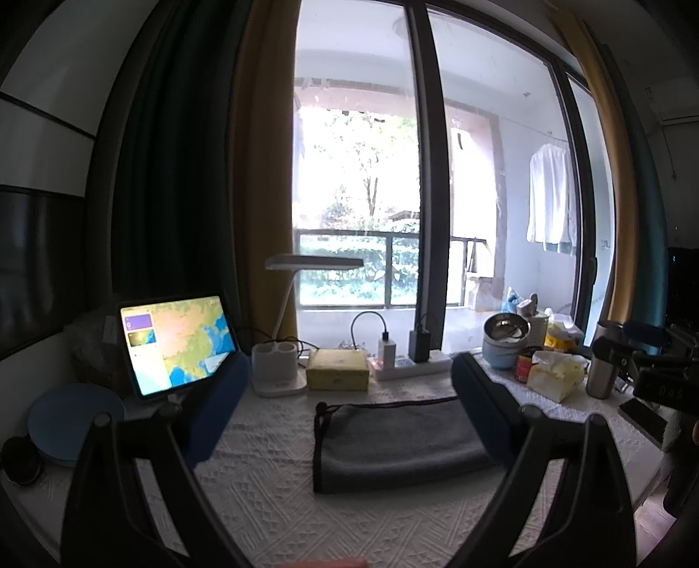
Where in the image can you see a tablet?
(175, 345)

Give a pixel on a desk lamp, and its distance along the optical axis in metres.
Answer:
(280, 367), 0.497 metres

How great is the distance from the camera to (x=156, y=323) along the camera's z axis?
15.76 inches

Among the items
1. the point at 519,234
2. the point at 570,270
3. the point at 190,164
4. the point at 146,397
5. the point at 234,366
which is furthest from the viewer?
the point at 570,270

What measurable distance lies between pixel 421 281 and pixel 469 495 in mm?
614

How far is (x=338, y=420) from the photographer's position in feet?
1.204

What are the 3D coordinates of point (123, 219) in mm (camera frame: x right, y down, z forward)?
(-480, -135, 412)

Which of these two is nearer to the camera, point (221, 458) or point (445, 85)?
point (221, 458)

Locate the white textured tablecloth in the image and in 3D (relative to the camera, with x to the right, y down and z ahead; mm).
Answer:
(262, 494), at (-97, 243, 225)

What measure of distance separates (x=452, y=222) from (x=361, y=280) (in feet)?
1.135

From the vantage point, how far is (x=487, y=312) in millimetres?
874

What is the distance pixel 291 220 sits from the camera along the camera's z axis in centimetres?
55.9

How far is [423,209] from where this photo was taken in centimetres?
74.2

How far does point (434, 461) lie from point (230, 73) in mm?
781

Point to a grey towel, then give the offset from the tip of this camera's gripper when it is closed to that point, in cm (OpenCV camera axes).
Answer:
(398, 441), offset (7.3, 19.3, 19.9)

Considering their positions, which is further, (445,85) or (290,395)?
(445,85)

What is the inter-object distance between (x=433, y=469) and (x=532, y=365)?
0.341 meters

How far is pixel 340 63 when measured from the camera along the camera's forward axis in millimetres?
630

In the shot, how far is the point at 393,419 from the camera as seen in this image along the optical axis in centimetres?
38.8

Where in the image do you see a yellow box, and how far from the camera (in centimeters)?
[337, 369], 48.7 centimeters

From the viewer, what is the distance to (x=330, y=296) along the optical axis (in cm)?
74.8

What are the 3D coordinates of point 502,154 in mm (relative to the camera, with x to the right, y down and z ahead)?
(571, -471, 786)
